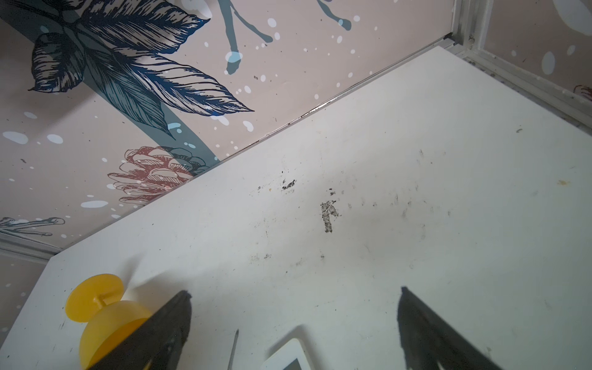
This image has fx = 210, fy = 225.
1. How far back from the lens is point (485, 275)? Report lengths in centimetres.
The camera is 19.3 centimetres from point (485, 275).
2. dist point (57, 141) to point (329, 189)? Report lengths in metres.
My estimate is 0.569 metres.
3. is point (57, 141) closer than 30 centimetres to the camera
no
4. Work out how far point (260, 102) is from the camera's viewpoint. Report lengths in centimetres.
About 44.5 centimetres from the camera.
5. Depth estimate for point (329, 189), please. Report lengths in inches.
12.5 inches from the camera.
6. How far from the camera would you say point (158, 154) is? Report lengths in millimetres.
Roughly 493 millimetres from the viewpoint.
